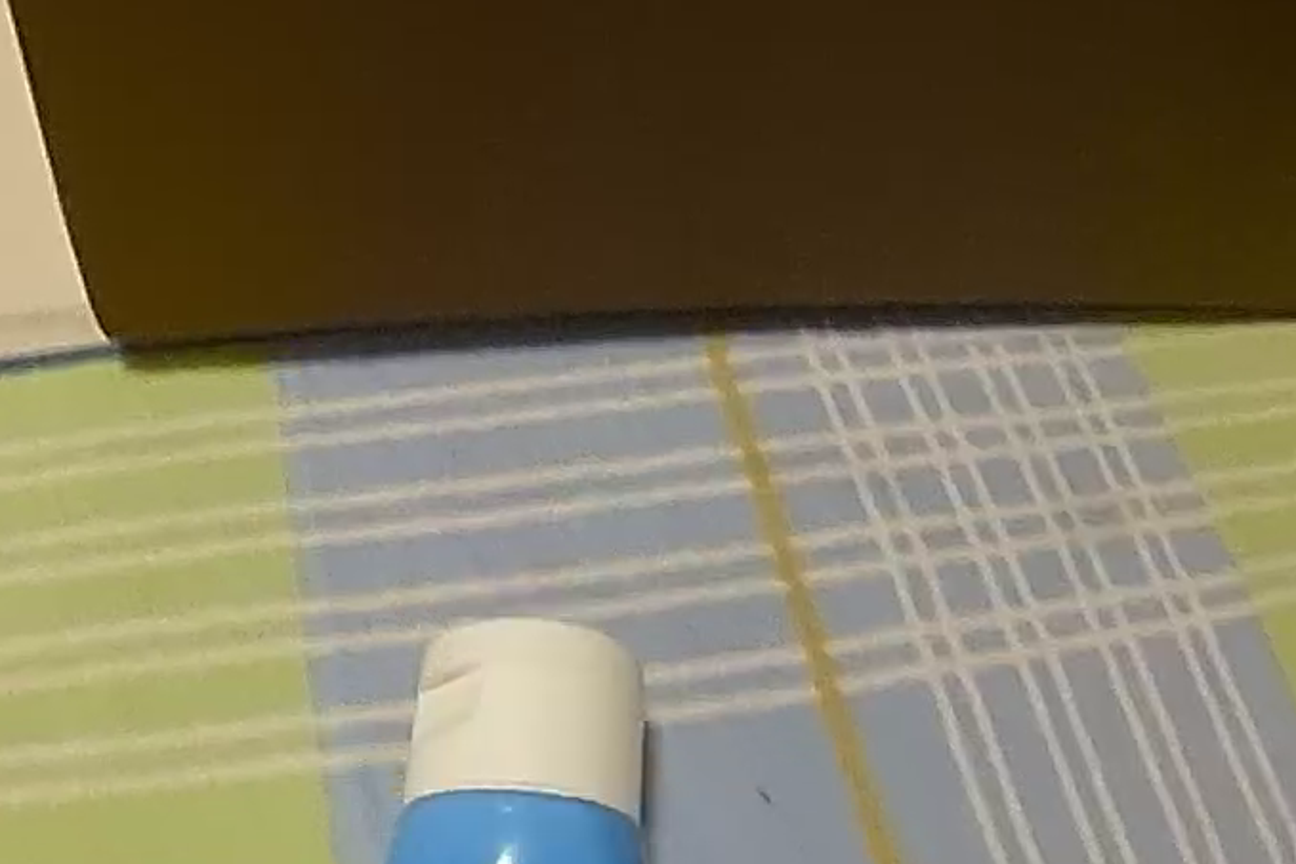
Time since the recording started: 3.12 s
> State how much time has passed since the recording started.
3.12 s have passed since the recording started.
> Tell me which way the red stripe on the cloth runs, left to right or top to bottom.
There is no red stripe on the cloth; the single coloured stripe is mustard yellow, and it runs roughly top to bottom.
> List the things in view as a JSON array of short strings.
["blue bottle with white cap", "checked cloth", "large dark brown panel"]
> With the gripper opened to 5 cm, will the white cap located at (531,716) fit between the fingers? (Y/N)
Y.
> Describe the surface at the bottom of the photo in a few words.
Blue and green checked cloth with pale lines
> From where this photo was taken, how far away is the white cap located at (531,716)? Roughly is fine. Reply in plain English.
The camera is 16 cm from the white cap located at (531,716).
